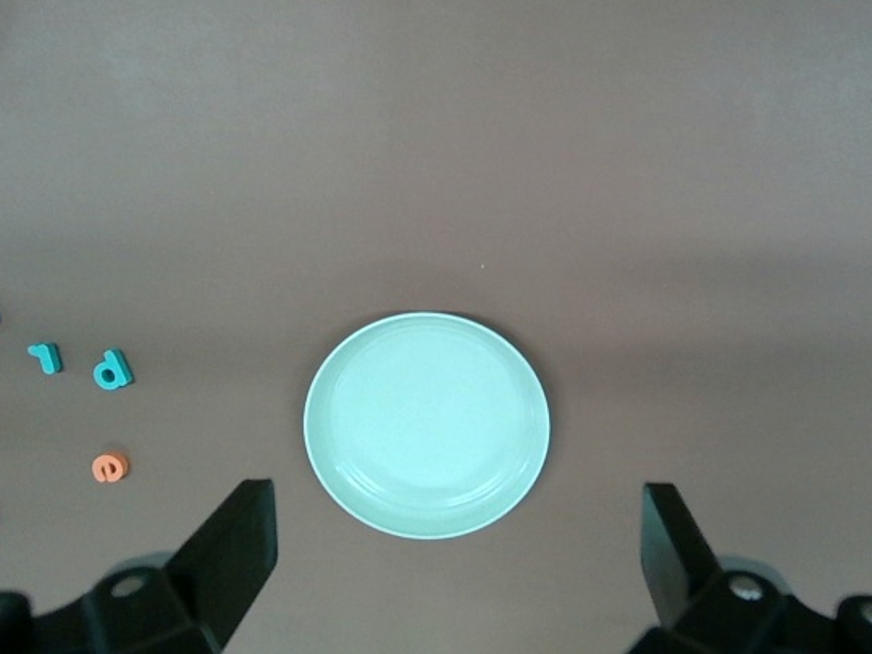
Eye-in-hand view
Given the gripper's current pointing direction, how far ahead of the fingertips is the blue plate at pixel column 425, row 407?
I'd say 35.1 cm.
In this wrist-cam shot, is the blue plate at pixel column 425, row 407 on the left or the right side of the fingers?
The answer is left.
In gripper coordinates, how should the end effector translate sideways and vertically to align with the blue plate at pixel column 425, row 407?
Move the gripper 5.3 cm left and 9.7 cm down.
